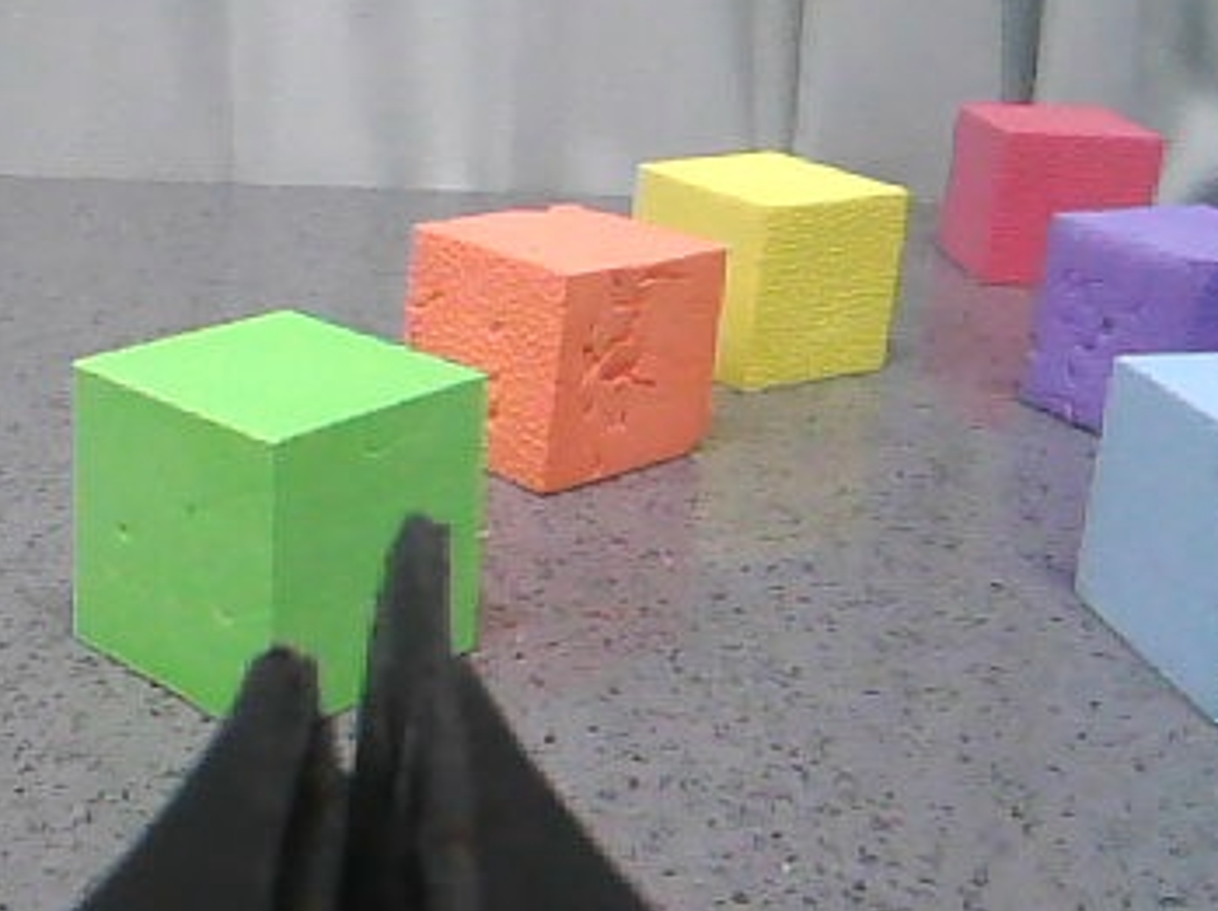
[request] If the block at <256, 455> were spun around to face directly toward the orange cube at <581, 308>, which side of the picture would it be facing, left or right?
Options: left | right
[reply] right
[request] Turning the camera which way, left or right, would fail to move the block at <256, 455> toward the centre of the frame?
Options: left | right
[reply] right
